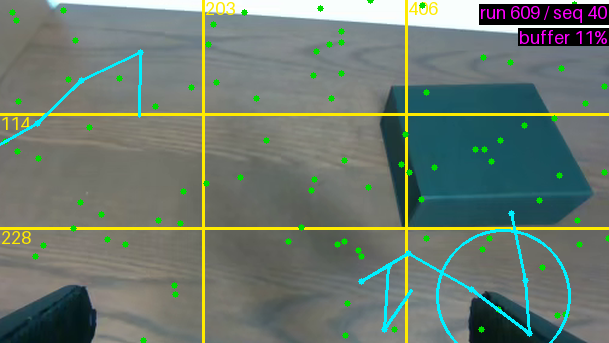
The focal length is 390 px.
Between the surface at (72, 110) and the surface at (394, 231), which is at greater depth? the surface at (72, 110)
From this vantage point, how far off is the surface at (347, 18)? 75.6 cm
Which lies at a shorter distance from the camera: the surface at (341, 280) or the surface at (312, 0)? the surface at (341, 280)
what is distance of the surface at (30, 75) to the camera 64.8 cm
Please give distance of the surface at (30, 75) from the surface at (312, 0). 51.8 cm
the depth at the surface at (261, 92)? 64.5 cm
